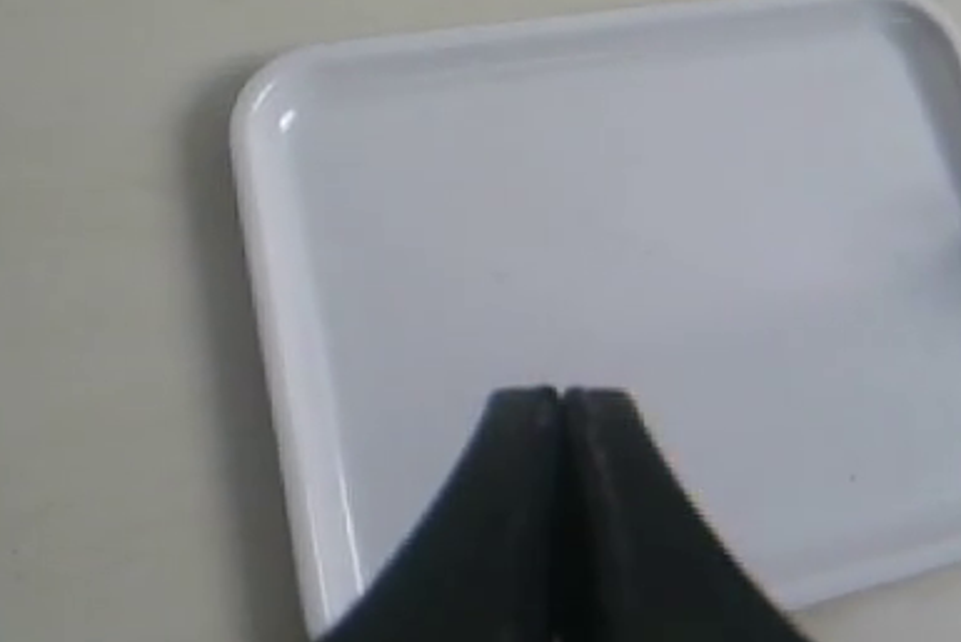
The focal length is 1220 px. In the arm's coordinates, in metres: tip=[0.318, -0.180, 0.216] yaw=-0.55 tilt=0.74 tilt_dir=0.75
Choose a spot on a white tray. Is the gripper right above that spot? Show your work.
White tray: pixel (740, 213)
Spot straight below the gripper: (356, 557)
Gap right in the picture ≈ 0.120 m
Gap up in the picture ≈ 0.108 m
Picture right, in the arm's axes = (cos(yaw), sin(yaw)) = (cos(-0.55), sin(-0.55)) = (0.853, -0.523)
Picture up, in the arm's axes = (-sin(yaw), cos(yaw)) = (0.523, 0.853)
Move = gap right × picture right + gap up × picture up = 0.120 × (0.853, -0.523) + 0.108 × (0.523, 0.853) = (0.159, 0.029) m
New position = tip + move = (0.318, -0.180) + (0.159, 0.029) = (0.477, -0.151) m
Length of the move = √(0.159² + 0.029²) = 0.162 m
Lined up (within 0.02 m)? 0.162 ≥ 0.02, so no
